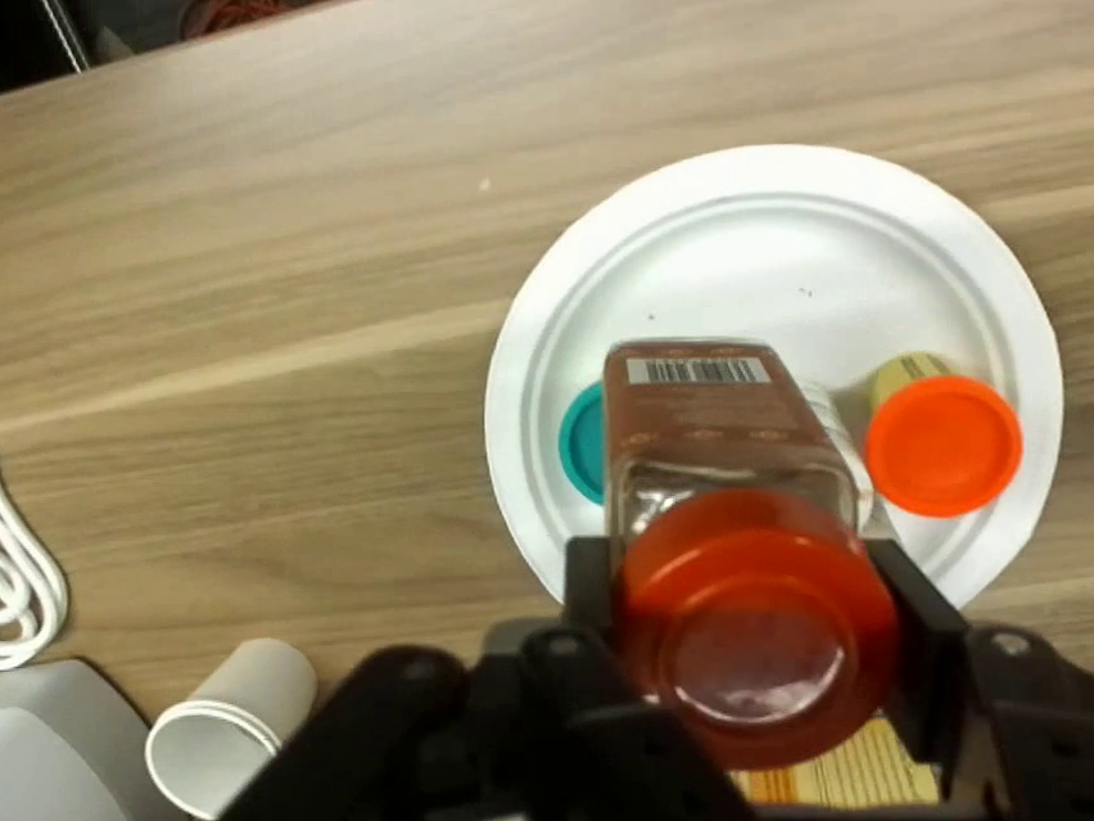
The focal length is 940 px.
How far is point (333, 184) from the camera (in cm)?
36.9
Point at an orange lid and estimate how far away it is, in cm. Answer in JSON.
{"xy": [944, 434], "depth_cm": 32.3}
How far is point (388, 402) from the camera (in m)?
0.401
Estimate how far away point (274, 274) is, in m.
0.386
